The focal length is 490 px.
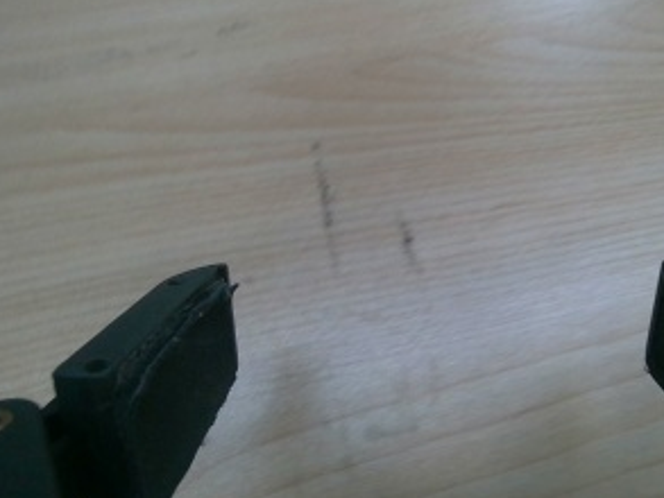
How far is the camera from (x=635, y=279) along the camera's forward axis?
0.416 feet

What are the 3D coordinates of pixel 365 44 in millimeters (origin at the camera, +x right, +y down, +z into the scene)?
(12, -70, 169)

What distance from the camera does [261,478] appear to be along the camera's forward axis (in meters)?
0.12

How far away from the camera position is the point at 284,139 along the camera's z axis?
0.513 ft

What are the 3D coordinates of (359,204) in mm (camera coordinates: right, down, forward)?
(8, -13, 145)

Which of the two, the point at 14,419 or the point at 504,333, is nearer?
the point at 14,419

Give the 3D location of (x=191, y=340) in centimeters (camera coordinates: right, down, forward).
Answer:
(-2.2, 1.4, 8.0)

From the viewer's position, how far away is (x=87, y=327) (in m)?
0.14

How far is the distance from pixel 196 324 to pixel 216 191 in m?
0.08

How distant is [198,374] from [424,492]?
0.212ft

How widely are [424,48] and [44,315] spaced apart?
0.14 m

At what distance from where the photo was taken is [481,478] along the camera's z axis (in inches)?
4.42

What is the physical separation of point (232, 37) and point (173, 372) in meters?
0.14

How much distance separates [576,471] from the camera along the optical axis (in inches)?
4.34

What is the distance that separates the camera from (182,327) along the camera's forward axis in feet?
0.25

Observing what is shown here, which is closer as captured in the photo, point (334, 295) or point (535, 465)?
point (535, 465)

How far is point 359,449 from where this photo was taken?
11.8cm

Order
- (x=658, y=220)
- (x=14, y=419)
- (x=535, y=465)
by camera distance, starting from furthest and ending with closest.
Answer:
(x=658, y=220)
(x=535, y=465)
(x=14, y=419)

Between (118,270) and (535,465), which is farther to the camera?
(118,270)

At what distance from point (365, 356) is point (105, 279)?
0.246 ft

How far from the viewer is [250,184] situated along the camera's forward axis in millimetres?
151

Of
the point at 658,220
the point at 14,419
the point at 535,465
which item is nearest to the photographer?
the point at 14,419
